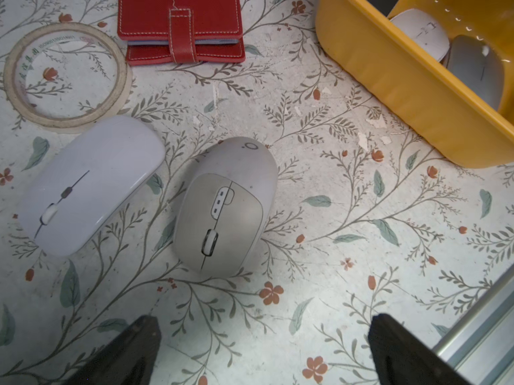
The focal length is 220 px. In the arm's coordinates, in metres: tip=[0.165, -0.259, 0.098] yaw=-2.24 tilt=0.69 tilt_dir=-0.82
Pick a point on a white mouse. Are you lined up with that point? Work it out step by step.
White mouse: pixel (227, 204)
Where the gripper would land, going straight down: (249, 290)
Error right in the picture: about -0.017 m
Error up in the picture: about 0.058 m
Picture right, in the arm's axes = (cos(yaw), sin(yaw)) = (cos(-2.24), sin(-2.24)) = (-0.620, -0.784)
Picture up, in the arm's axes = (-sin(yaw), cos(yaw)) = (0.784, -0.620)
Move = error right * picture right + error up * picture up = -0.017 * (-0.620, -0.784) + 0.058 * (0.784, -0.620) = (0.056, -0.023) m
New position = tip + move = (0.165, -0.259) + (0.056, -0.023) = (0.221, -0.282) m
Distance to move = sqrt(0.056^2 + (-0.023)^2) = 0.061 m
Lined up (within 0.02 m)? 0.061 >= 0.02, so no
